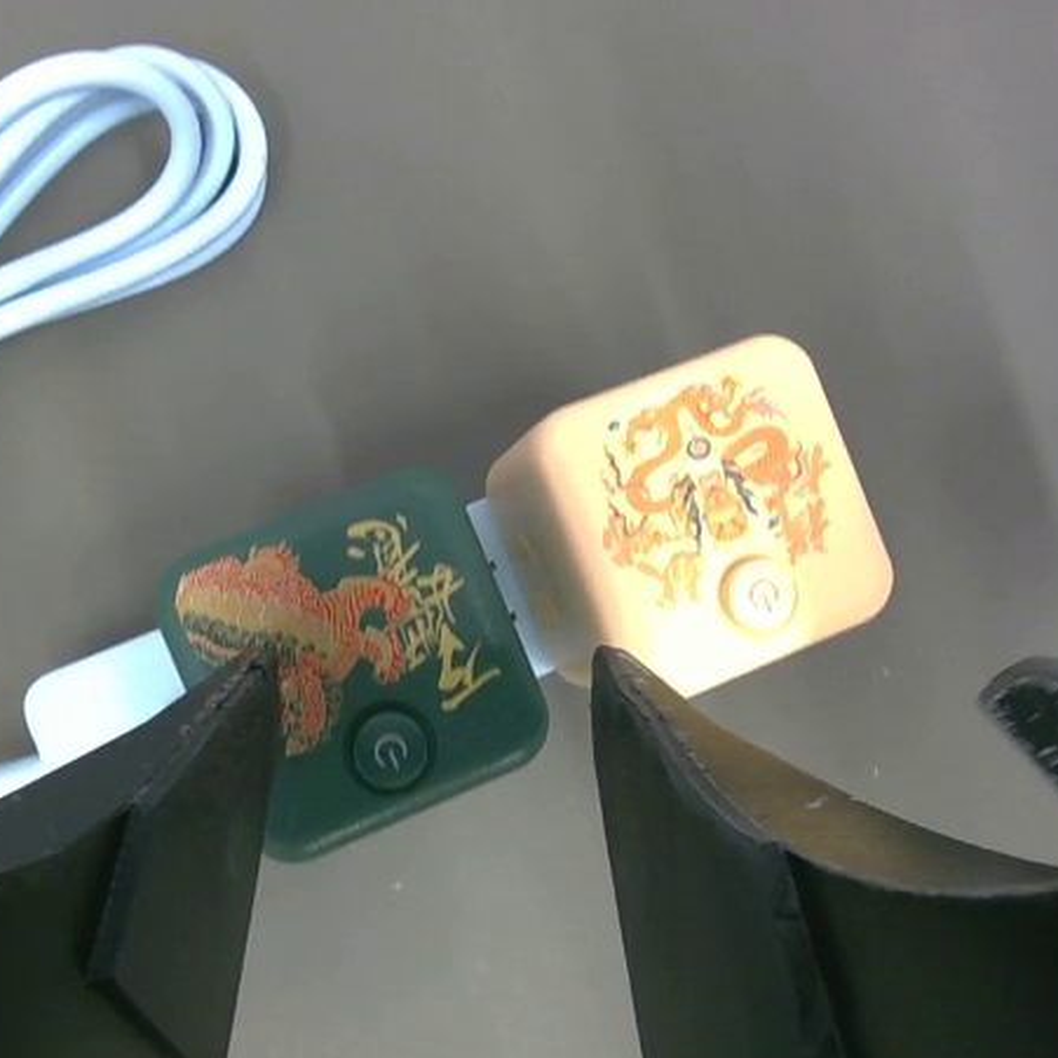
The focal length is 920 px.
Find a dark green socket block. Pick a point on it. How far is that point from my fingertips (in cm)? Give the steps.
Where the fingertips would meet: at (433, 673), depth ≈ 14.9 cm
Dark green socket block: at (371, 594), depth ≈ 15.4 cm
Forward = object depth - fingertip depth = 15.4 - 14.9 = 0.5 cm
Right of the fingertips ≈ -1.0 cm
Down from the fingertips ≈ -1.3 cm
Straight-line distance = √(forward² + right² + down²) = √(0.5² + (-1.0)² + (-1.3)²) = 1.7 cm
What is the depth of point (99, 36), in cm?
24.2
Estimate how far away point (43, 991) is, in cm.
6.3
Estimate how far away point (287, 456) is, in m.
0.24
